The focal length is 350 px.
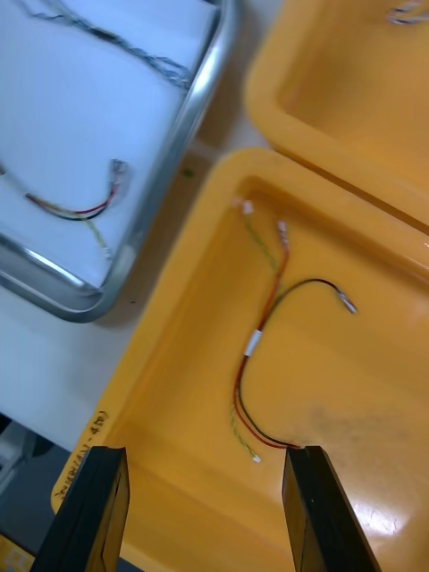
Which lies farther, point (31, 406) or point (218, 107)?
point (31, 406)

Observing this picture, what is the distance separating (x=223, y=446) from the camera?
0.997ft

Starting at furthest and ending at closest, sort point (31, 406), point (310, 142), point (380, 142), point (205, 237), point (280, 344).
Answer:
point (31, 406), point (280, 344), point (380, 142), point (205, 237), point (310, 142)

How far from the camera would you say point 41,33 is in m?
0.25

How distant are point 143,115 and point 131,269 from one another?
109 millimetres

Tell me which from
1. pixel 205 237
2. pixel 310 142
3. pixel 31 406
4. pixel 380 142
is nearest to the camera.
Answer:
pixel 310 142

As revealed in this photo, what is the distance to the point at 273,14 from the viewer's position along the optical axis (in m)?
0.22

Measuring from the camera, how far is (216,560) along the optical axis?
28.5cm

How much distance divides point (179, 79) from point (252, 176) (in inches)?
4.22

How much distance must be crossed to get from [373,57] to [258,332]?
0.20m

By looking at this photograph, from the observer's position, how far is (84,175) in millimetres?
266

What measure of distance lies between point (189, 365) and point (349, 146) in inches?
7.91

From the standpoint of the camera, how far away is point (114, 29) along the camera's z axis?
0.24 metres

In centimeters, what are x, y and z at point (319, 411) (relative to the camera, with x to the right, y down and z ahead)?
(9.0, 10.1, 28.2)

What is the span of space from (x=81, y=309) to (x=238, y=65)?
20.6 centimetres

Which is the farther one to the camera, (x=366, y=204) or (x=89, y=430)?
(x=89, y=430)

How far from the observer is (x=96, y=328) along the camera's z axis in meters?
0.30

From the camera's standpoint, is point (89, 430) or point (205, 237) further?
point (89, 430)

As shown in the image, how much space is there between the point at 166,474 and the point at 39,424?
13.0 centimetres

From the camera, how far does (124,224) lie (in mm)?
271

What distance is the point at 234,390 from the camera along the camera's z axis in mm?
288

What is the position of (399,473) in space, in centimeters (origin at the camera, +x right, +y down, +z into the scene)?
(15.7, 15.3, 28.5)

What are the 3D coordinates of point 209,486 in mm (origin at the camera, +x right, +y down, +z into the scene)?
(3, 181, 316)
